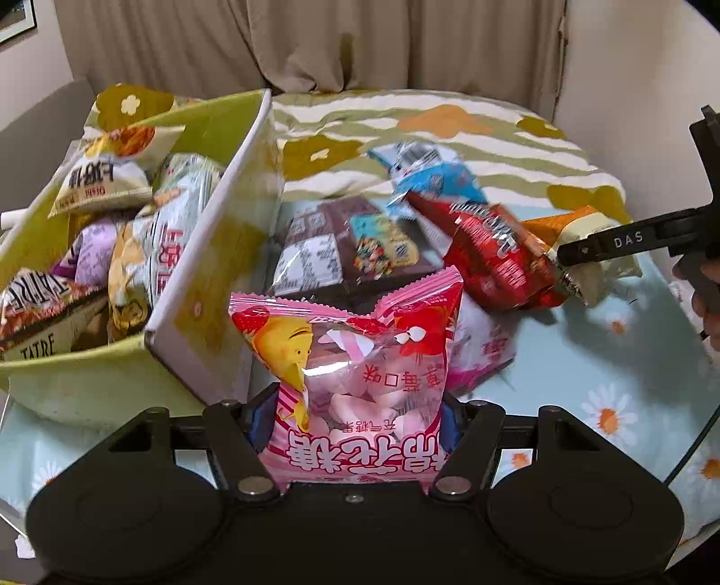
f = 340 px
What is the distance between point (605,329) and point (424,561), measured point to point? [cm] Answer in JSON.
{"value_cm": 30.3}
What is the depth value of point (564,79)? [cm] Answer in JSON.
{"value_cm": 93.2}
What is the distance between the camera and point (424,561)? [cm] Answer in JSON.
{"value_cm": 4.1}
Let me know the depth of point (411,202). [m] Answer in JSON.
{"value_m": 0.245}
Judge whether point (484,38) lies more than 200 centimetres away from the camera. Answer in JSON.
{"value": false}
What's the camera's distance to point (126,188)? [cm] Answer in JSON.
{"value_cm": 21.4}
